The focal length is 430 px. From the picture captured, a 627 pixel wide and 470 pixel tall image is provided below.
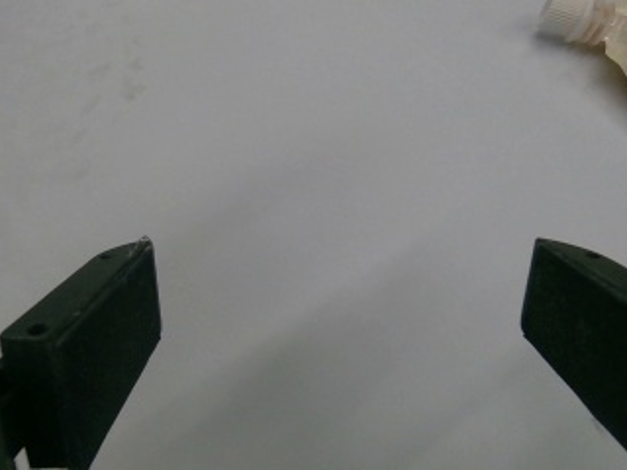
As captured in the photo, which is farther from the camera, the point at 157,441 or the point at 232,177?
the point at 232,177

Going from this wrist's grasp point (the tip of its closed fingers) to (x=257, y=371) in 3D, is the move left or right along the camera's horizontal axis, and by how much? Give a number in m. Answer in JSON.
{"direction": "left", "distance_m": 0.023}

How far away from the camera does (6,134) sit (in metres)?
0.205

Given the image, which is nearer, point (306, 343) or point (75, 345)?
point (75, 345)

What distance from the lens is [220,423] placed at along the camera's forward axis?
0.130 metres

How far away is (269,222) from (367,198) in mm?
40

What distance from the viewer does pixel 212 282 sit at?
15.6 cm

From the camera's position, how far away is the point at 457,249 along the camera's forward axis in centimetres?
15.6

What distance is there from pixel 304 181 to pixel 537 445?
0.392 feet

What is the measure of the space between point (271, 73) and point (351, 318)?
13.4 cm

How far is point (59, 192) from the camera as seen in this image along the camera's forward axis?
0.183m

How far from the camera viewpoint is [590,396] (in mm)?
80

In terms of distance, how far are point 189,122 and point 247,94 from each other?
0.032 m

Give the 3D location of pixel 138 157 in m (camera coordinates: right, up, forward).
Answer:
(-0.080, 0.035, 0.191)

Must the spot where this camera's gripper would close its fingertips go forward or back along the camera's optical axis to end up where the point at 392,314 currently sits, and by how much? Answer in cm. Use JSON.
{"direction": "forward", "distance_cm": 3.1}

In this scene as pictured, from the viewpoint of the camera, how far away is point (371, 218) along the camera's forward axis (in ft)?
0.544

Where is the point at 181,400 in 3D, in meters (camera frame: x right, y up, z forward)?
(-0.043, -0.053, 0.135)

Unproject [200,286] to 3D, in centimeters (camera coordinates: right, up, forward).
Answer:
(-4.2, -1.9, 15.5)

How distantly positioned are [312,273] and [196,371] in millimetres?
52

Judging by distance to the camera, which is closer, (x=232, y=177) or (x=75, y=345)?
(x=75, y=345)

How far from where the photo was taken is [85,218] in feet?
0.574

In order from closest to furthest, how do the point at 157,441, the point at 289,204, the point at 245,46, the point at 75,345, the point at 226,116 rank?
the point at 75,345
the point at 157,441
the point at 289,204
the point at 226,116
the point at 245,46

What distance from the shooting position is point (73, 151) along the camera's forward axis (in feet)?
0.642

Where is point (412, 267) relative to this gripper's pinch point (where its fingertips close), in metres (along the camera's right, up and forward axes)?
(0.031, -0.004, 0.040)

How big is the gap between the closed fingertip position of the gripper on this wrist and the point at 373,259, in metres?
0.046

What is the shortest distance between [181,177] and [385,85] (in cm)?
10.5

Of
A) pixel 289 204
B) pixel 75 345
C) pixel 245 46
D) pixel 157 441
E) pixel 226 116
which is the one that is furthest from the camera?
pixel 245 46
